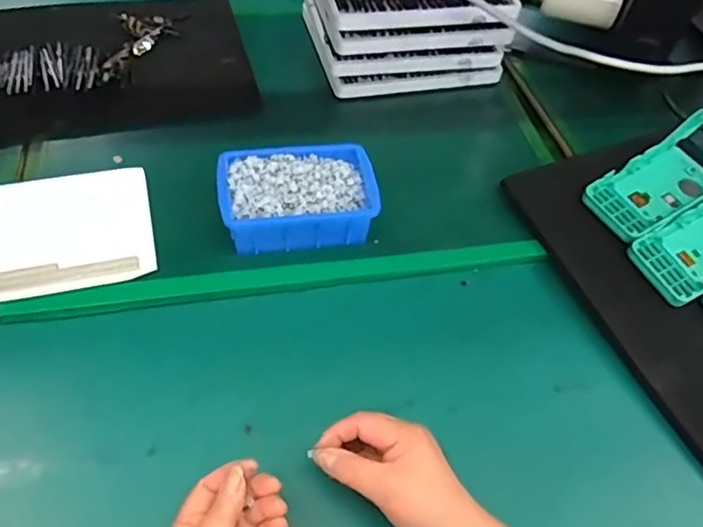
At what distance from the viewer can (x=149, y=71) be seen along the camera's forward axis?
2.190 feet

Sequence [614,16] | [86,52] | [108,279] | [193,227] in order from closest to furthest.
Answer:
[108,279]
[193,227]
[86,52]
[614,16]

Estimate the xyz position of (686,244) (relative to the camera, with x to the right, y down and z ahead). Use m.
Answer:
(0.336, -0.019, 0.578)

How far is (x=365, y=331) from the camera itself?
55.4 centimetres

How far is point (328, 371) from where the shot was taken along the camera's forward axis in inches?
21.53

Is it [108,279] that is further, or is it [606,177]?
[606,177]

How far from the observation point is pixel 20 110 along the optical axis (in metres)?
0.604

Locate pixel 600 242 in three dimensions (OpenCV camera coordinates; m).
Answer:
(0.249, -0.021, 0.573)

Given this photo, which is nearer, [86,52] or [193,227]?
[193,227]

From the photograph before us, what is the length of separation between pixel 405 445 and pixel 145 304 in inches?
10.86

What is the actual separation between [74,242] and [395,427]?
35.0 cm

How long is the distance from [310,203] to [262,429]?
218 mm

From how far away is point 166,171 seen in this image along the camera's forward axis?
59.9cm

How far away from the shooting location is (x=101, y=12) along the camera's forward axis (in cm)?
72.5

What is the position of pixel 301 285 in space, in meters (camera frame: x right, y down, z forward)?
(-0.051, 0.022, 0.557)

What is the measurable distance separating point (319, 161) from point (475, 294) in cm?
20.3

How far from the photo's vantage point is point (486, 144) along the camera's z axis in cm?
68.4

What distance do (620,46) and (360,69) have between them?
35.8 centimetres

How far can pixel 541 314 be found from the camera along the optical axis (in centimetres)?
55.4

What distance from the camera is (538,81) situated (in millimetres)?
770

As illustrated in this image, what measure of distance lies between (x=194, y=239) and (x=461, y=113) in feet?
1.209

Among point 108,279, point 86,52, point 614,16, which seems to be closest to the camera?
point 108,279

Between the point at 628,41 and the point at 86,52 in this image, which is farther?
the point at 628,41
